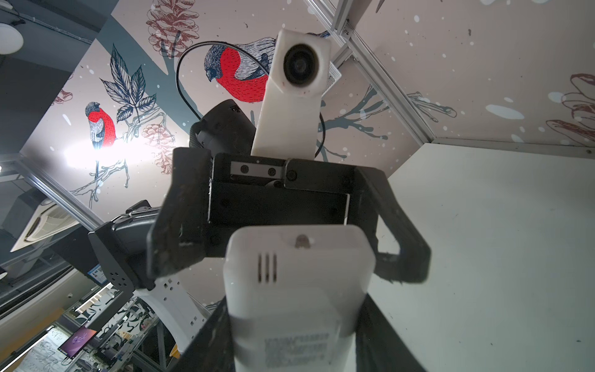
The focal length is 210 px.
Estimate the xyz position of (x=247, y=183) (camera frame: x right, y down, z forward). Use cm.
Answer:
(-3.6, 0.0, 15.1)

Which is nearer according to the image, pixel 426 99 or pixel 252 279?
pixel 252 279

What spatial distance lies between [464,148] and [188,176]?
58.0cm

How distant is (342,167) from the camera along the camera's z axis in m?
0.150

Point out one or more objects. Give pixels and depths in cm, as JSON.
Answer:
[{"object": "label", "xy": [296, 349], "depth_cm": 7.9}, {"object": "remote", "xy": [299, 283], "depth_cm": 7.0}]

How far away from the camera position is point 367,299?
86mm

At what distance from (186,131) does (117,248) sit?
18.59 inches

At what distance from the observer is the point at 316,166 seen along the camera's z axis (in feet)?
0.478

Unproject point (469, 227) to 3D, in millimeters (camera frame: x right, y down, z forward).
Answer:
(278, 67, 335)

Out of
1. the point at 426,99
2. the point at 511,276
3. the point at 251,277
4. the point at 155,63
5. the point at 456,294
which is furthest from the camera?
the point at 155,63

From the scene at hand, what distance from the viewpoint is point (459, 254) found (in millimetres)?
317

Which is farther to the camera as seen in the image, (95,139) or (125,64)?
(95,139)

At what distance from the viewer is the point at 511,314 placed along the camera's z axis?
0.749 feet

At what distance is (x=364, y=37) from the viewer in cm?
58.1

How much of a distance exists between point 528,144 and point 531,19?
0.210 metres

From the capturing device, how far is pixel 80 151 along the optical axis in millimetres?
734

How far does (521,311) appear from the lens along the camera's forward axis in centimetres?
22.4

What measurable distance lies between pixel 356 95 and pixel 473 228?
476mm
